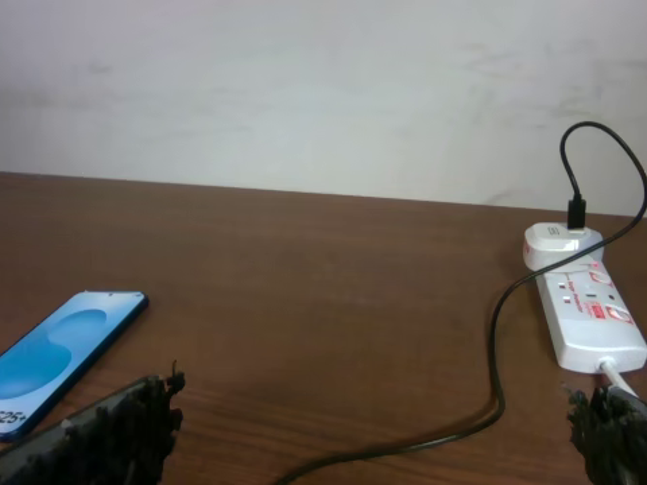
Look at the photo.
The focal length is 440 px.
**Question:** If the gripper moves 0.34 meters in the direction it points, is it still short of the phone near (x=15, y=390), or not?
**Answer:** No

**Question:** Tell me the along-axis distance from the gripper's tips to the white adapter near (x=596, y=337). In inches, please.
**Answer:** Around 8.1 inches

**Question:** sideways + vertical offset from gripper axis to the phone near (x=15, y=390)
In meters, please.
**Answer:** 0.269 meters left and 0.160 meters down

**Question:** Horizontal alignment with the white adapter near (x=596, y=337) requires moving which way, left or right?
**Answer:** Right

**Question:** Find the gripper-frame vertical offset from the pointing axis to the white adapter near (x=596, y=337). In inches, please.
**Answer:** 5.4 inches down

